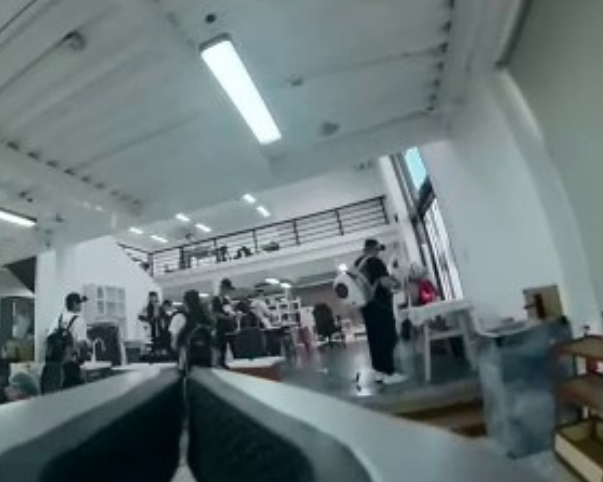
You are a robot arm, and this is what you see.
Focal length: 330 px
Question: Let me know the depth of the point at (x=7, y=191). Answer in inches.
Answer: Looks like 103.7 inches.

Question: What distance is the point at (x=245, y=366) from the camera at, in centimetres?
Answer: The point at (x=245, y=366) sits about 308.2 centimetres away.

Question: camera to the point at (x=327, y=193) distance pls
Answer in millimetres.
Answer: It's 6627 millimetres away.

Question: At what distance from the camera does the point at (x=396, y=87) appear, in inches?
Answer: Approximately 113.4 inches.

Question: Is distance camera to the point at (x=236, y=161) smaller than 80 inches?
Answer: no

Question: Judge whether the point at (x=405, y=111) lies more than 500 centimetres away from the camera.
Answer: no

